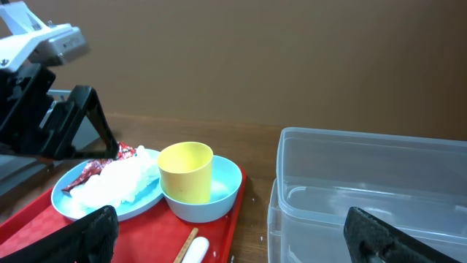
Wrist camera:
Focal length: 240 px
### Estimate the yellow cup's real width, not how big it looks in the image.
Roughly 64 millimeters.

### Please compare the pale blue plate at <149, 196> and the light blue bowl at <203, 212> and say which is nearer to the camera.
The light blue bowl.

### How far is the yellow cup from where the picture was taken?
Roughly 352 millimeters.

